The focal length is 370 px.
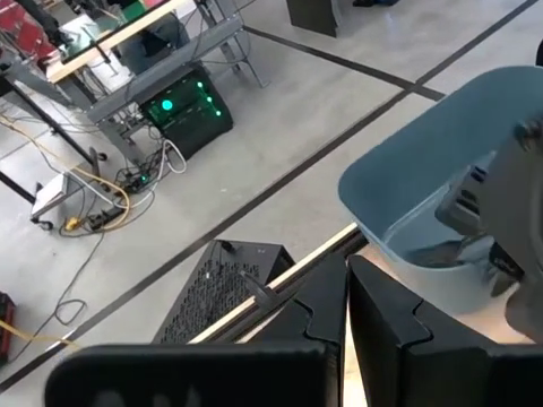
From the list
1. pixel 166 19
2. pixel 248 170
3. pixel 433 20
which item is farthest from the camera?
pixel 166 19

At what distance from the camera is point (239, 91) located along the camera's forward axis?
2.983m

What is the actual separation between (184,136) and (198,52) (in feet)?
1.886

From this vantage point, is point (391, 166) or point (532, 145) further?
point (391, 166)

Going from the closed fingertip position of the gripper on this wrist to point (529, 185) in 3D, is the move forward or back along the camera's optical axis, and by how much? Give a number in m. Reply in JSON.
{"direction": "forward", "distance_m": 0.040}

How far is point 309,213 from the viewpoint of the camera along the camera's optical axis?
1.748 metres

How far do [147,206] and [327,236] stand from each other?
1349mm

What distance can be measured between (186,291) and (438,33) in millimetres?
2282

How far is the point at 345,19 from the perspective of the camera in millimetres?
3019

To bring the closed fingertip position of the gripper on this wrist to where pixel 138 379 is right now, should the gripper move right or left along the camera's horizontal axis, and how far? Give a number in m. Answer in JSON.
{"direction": "left", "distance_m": 0.035}

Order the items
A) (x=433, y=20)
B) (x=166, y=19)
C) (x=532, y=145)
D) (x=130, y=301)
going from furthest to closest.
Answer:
1. (x=166, y=19)
2. (x=433, y=20)
3. (x=130, y=301)
4. (x=532, y=145)

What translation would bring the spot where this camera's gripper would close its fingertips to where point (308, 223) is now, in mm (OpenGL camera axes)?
(153, -73, -1600)

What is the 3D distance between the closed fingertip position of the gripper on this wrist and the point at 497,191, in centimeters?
11.1

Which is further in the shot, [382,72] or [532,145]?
[382,72]

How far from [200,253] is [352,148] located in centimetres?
95.7

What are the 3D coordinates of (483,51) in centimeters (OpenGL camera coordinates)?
(119.5, 86.1, -194.2)

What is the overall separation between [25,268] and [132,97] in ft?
4.403

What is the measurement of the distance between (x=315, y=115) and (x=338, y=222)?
91.0cm

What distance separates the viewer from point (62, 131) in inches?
111.92

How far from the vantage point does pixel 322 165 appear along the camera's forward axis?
1.931 meters

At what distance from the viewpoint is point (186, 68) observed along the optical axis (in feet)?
8.218

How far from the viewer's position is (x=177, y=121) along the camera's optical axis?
2.523m

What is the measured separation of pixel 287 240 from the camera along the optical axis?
66.73 inches

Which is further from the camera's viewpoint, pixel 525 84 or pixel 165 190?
pixel 165 190

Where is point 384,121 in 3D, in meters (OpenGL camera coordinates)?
(0.613, 0.446, -1.940)

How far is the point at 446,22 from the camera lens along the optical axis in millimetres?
2313

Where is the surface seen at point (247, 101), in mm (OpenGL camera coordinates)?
(-176, 772, -2807)
